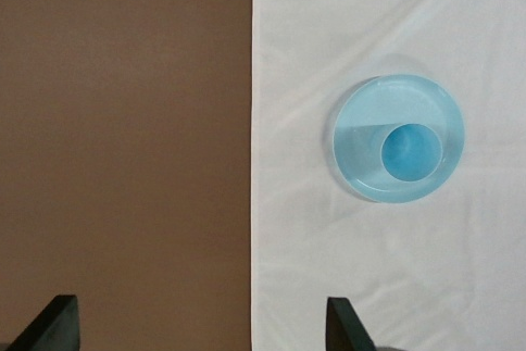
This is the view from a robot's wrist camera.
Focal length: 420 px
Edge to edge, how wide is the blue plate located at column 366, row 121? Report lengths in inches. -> Close to 7.7 in.
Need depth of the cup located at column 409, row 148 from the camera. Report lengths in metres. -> Estimated at 0.603 m.
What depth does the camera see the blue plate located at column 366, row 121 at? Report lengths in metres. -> Somewhere near 0.603 m.
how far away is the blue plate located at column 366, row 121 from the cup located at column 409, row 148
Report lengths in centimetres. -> Approximately 7.3 cm.
